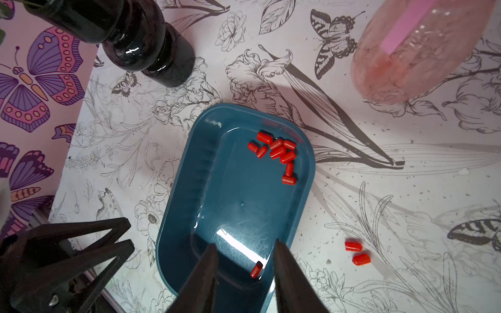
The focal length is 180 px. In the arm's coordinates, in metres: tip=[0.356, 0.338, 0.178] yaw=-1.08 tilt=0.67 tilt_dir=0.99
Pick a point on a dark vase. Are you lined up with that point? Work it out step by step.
Dark vase: at (143, 44)
Spot straight below the gripper: (288, 205)
Offset right in the image ≈ -0.180 m
Offset up in the image ≈ 0.207 m
Image right, in the arm's axes = (cos(yaw), sin(yaw)) = (cos(-1.08), sin(-1.08)) = (0.471, -0.882)
Image up, in the arm's axes = (-sin(yaw), cos(yaw)) = (0.882, 0.471)
Move = offset right · image right + offset up · image up = -0.180 · (0.471, -0.882) + 0.207 · (0.882, 0.471) = (0.098, 0.256) m
Target = tip + move = (0.356, 0.338) + (0.098, 0.256) = (0.454, 0.594) m
Length of the move = √(0.098² + 0.256²) = 0.274 m
Lined up (within 0.02 m)? 0.274 ≥ 0.02, so no
